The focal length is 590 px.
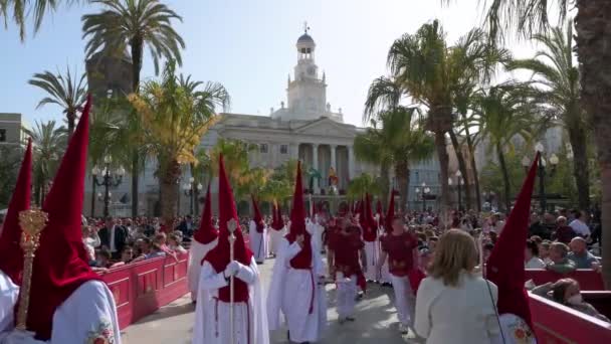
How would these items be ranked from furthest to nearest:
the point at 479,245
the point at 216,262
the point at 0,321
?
the point at 216,262 → the point at 479,245 → the point at 0,321

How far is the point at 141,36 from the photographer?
2189 cm

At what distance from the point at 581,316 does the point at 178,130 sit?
538 inches

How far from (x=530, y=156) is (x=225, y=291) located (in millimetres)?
21274

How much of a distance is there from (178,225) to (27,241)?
67.7ft

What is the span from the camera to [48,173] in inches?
1585

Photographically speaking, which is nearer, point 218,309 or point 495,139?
point 218,309

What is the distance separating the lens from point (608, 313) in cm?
604

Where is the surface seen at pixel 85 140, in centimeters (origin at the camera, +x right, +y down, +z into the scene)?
(-127, -18, 339)

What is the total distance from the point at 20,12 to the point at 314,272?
22.2ft

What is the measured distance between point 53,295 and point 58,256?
0.67 feet

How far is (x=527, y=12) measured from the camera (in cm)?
911

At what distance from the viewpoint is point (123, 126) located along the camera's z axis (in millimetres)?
18047

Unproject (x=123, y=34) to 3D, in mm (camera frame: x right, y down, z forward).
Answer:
(-6743, -5071, 21703)

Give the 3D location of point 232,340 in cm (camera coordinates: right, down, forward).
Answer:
(-78, 181, 630)

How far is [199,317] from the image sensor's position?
6.55m

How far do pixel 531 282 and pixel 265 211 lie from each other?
5956cm

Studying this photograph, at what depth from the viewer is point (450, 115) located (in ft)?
55.6

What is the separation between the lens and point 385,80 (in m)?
17.6

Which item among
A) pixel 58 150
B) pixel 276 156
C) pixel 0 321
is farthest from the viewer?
pixel 276 156

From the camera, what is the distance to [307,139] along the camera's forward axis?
76.9 m

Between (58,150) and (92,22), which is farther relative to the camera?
(58,150)

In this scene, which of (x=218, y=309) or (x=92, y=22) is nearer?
(x=218, y=309)
